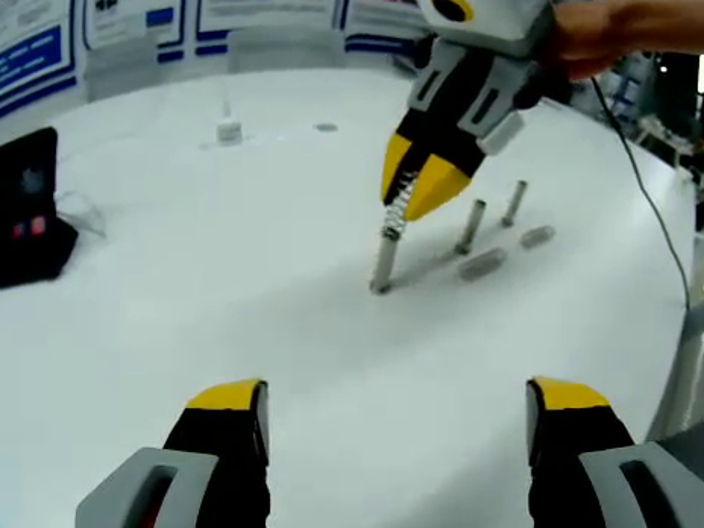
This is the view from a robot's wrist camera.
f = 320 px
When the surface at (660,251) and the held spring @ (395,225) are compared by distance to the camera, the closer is the held spring @ (395,225).
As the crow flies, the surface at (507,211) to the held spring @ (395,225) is 199 millimeters.
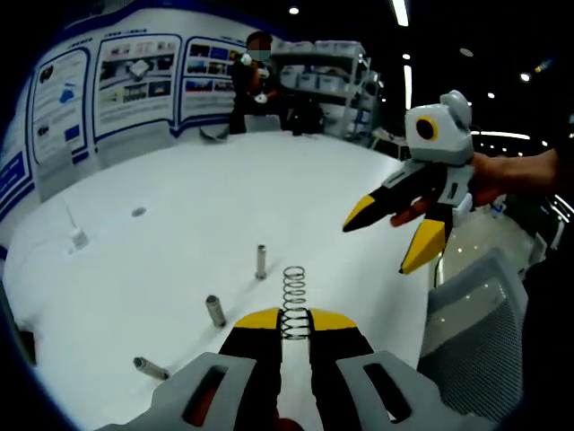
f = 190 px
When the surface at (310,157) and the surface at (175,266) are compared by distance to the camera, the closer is the surface at (175,266).
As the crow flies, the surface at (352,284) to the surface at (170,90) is 2285 millimeters.
